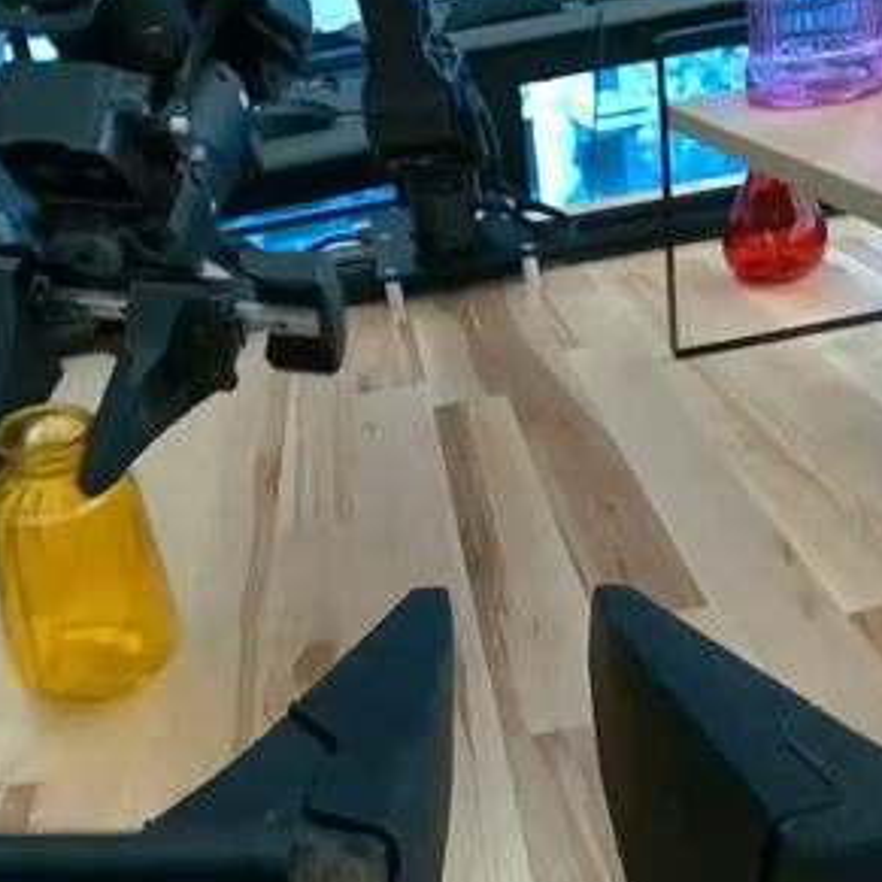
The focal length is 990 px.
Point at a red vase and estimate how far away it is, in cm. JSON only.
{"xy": [777, 219], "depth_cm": 66.0}
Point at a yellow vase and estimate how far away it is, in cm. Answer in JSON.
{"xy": [77, 559], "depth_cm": 34.5}
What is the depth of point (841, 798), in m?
0.062
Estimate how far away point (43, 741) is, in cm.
37.1
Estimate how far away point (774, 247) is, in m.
0.662
